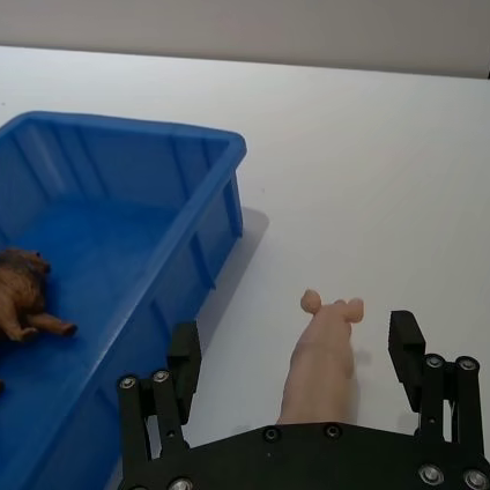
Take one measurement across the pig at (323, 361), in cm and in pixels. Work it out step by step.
Physical size ≈ 2.8 cm
Endpoints: (291, 356), (354, 367)
Size in the image = √((354 - 291)² + (367 - 356)²) = 64 px
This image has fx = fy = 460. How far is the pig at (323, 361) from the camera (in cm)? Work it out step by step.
Distance = focal length × physical size / size in the image = 460 × 2.8 / 64 = 20.1 cm
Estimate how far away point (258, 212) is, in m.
0.336
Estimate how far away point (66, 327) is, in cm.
25.8
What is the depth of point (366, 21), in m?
0.451
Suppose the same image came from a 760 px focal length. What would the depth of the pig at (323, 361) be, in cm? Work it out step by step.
Distance = focal length × physical size / size in the image = 760 × 2.8 / 64 = 33.2 cm
